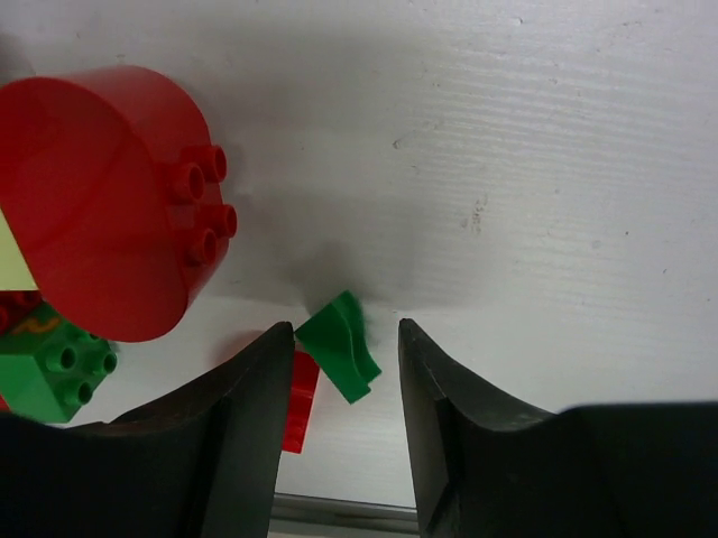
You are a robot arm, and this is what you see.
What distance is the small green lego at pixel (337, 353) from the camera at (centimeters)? Approx. 14.7 cm
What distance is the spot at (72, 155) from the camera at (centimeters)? Approx. 9.0 cm
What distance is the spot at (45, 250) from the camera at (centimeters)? Approx. 10.2 cm
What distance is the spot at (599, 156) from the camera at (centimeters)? Approx. 13.0 cm
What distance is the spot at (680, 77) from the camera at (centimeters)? Approx. 11.8 cm
